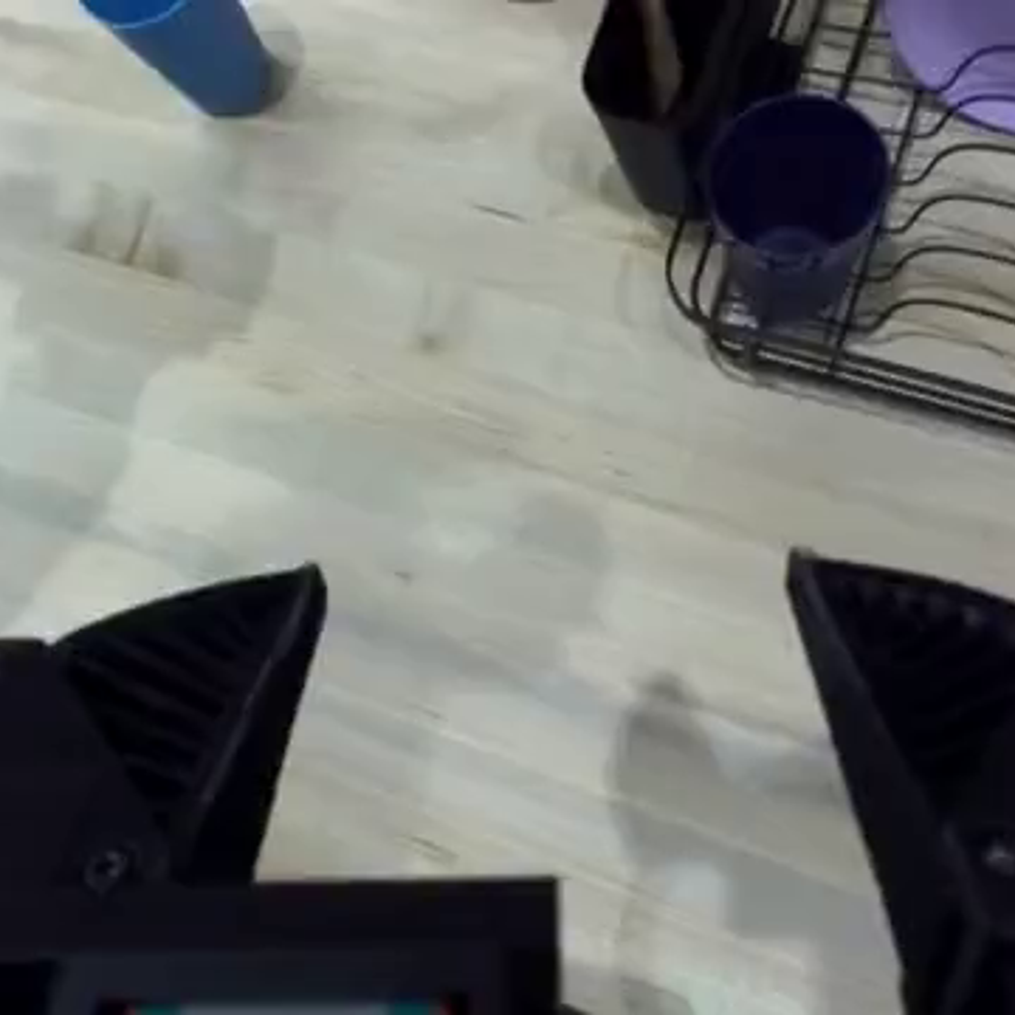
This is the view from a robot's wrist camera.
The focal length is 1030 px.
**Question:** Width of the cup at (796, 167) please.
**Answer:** About 7.8 centimetres

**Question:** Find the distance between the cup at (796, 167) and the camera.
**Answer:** About 48.1 centimetres

